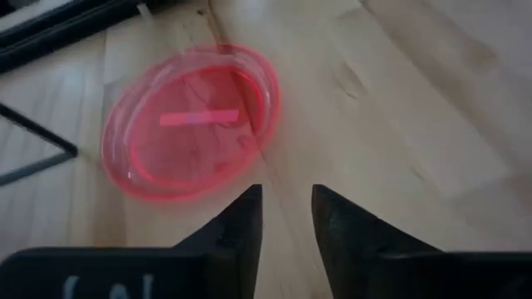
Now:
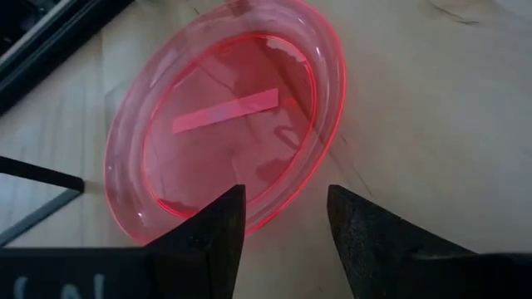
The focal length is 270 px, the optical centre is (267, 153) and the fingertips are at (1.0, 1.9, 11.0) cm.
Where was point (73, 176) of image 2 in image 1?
[70, 143]
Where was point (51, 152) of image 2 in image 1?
[46, 120]
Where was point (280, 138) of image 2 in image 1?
[233, 143]
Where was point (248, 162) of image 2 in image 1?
[209, 155]
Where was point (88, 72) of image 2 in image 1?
[88, 63]
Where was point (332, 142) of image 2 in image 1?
[266, 153]
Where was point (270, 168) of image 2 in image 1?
[222, 161]
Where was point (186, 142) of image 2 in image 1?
[167, 133]
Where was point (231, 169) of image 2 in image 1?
[196, 158]
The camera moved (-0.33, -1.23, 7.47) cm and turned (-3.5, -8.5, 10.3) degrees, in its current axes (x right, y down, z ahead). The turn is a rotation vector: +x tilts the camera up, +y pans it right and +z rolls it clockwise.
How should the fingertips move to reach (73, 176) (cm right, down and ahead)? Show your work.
Same point in image 1: (70, 143)
Lens distortion: small
With the camera's turn undone = (70, 143) rotated by (3.5, 8.5, -10.3) degrees = (125, 157)
Shift in x = 125 - 73 = 52 px
Pixels from centre = 125 - 267 = -142 px
Depth = (focal length × move right - pixels from centre × move ahead) / shift = (270 × (-0.33) - (-142) × 7.47) / 52 = (-89.1 - (-1060.74)) / 52 = 971.64 / 52 = 18.7 cm
Right of the camera ≈ -13.6 cm
Down from the camera ≈ 1.6 cm
Offset = (right, down, depth) - fingertips = (-13.6, 1.6, 18.7) - (1.0, 1.9, 11.0) = (-14.6, -0.3, 7.7) cm
Would the fingertips close on that exact spot? no
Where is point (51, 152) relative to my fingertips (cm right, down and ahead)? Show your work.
Same point in image 1: (46, 120)
Lens distortion: small
With the camera's turn undone = (46, 120) rotated by (3.5, 8.5, -10.3) degrees = (102, 140)
Shift in x = 102 - 51 = 51 px
Pixels from centre = 102 - 267 = -165 px
Depth = (focal length × move right - pixels from centre × move ahead) / shift = (270 × (-0.33) - (-165) × 7.47) / 51 = (-89.1 - (-1232.55)) / 51 = 1143.45 / 51 = 22.4 cm
Right of the camera ≈ -18.2 cm
Down from the camera ≈ -0.1 cm
Offset = (right, down, depth) - fingertips = (-18.2, -0.1, 22.4) - (1.0, 1.9, 11.0) = (-19.2, -2.0, 11.4) cm
Would the fingertips close on that exact spot? no
